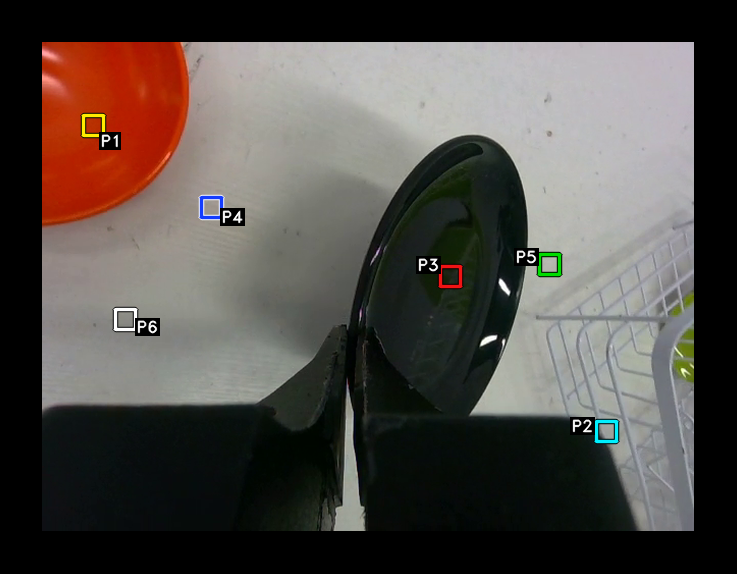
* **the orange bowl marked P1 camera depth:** 6.6 inches
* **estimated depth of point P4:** 8.4 inches
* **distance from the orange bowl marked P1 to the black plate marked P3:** 6.9 inches
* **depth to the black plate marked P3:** 8.0 inches
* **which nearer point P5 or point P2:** Point P5
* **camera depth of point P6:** 7.8 inches
